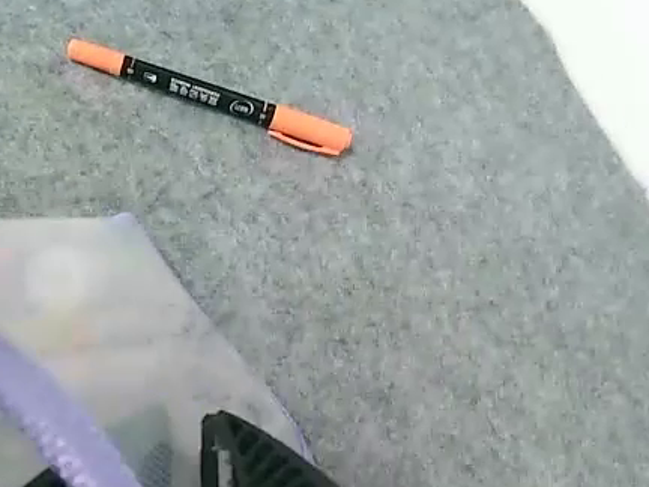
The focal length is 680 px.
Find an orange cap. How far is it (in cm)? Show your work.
Location: (295, 127)
Opposite edges: (271, 119), (348, 146)
Apparent size = sqrt((348 - 271)^2 + (146 - 119)^2) = 82 px
Actual size: about 4.0 cm
Depth = focal length * actual size / apparent size = 680 * 4.0 / 82 = 33.2 cm
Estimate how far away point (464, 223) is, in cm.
34.8
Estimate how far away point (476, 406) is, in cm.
31.5
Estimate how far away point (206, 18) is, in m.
0.35
